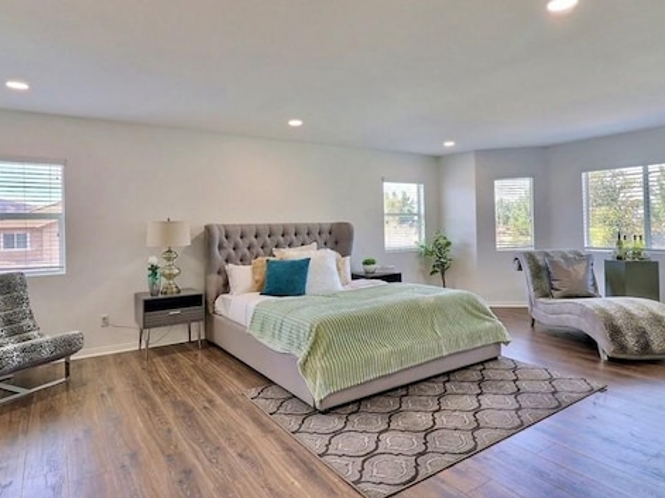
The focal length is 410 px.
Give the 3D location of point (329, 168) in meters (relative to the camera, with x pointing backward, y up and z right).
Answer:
(-5.93, 1.18, -0.04)

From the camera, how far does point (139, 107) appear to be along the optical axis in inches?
153

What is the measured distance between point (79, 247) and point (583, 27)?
4719 millimetres

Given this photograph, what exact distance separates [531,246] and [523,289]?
2.31 feet

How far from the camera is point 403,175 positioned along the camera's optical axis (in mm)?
6704

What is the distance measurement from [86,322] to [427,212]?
17.0ft

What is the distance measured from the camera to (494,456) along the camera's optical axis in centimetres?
239

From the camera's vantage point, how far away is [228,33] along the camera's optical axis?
2.40 meters

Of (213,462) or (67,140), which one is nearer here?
(213,462)

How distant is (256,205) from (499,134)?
10.9 ft

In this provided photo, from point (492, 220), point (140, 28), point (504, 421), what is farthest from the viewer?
point (492, 220)

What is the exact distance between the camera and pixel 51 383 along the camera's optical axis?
355cm

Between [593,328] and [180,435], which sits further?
[593,328]

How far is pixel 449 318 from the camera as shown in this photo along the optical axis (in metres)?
3.71

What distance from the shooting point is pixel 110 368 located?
3.97 meters

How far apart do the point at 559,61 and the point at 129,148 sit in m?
4.21

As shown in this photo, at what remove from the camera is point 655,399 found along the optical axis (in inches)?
120

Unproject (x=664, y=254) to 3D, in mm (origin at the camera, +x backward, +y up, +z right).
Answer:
(-5223, -64, 4228)

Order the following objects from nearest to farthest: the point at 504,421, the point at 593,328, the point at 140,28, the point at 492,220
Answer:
1. the point at 140,28
2. the point at 504,421
3. the point at 593,328
4. the point at 492,220

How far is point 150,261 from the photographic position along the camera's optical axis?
14.7 feet

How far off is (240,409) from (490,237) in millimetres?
4929

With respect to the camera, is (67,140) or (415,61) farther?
(67,140)

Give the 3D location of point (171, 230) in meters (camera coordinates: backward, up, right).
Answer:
(-4.31, 0.20, -1.69)
